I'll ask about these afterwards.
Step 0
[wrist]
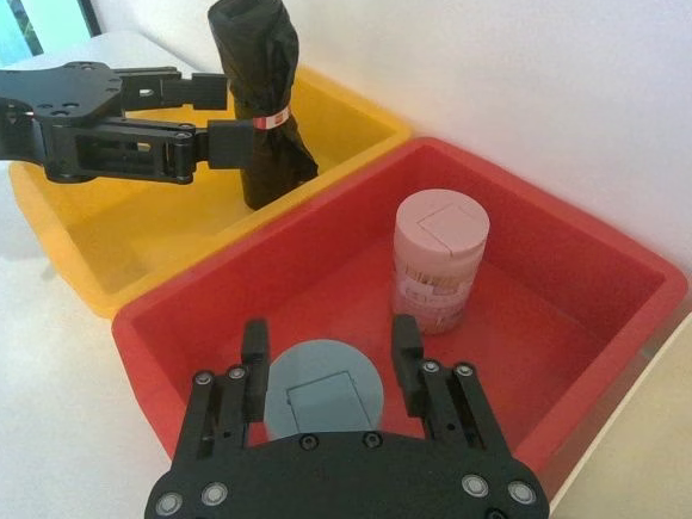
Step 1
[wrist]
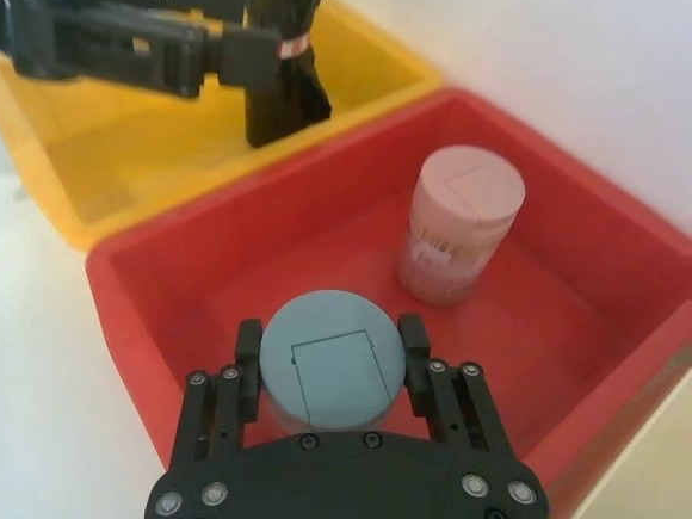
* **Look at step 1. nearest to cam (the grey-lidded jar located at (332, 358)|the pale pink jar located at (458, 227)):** the grey-lidded jar
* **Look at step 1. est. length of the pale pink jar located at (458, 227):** 0.09m
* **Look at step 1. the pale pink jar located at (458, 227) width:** 0.05m
